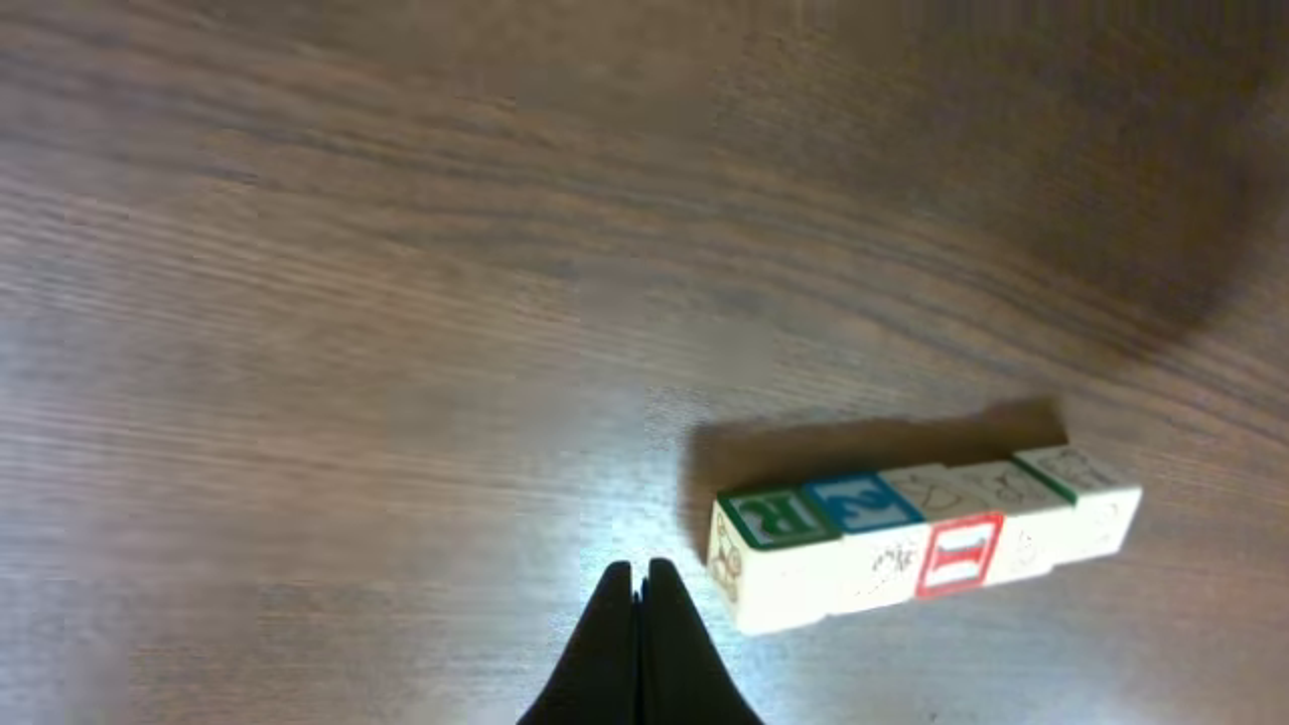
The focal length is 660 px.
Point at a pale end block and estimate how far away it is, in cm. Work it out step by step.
Position in the image: (1102, 494)
Edge pixels: (1065, 445), (1111, 553)
Apparent size = sqrt((1111 - 1065)**2 + (553 - 445)**2) = 117 px
Physical size ~ 4.0 cm
Distance from the camera = focal length * physical size / apparent size = 660 * 4.0 / 117 = 22.6 cm
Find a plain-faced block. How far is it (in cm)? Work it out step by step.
Position in the image: (1018, 494)
Edge pixels: (1004, 461), (1038, 575)
Apparent size = sqrt((1038 - 1004)**2 + (575 - 461)**2) = 119 px
Physical size ~ 4.0 cm
Distance from the camera = focal length * physical size / apparent size = 660 * 4.0 / 119 = 22.2 cm
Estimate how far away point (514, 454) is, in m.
0.180
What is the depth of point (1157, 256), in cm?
22.7
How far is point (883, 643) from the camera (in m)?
0.264
